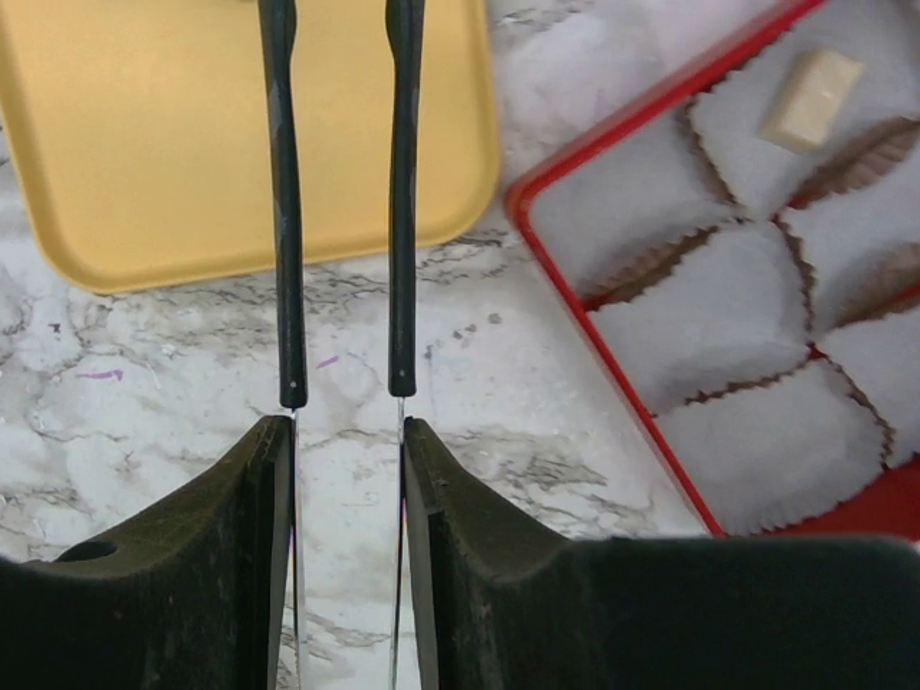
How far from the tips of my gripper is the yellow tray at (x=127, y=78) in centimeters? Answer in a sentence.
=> Measured from the fingertips, the yellow tray at (x=127, y=78) is 22.3 centimetres away.
